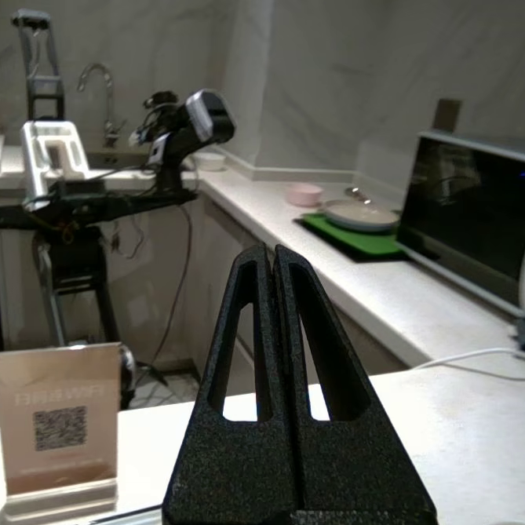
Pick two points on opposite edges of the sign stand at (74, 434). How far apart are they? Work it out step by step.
Physical size: about 9.8 cm
Edge pixels: (0, 440), (117, 431)
Size in the image = sqrt((117 - 0)^2 + (440 - 431)^2) = 117 px
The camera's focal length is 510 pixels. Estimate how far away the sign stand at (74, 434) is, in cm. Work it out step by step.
Depth = focal length * physical size / size in the image = 510 * 9.8 / 117 = 42.7 cm
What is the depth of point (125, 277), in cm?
185.9
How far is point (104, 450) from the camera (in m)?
0.472
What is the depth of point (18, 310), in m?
1.839
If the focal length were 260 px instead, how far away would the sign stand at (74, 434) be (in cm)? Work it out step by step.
Depth = focal length * physical size / size in the image = 260 * 9.8 / 117 = 21.8 cm
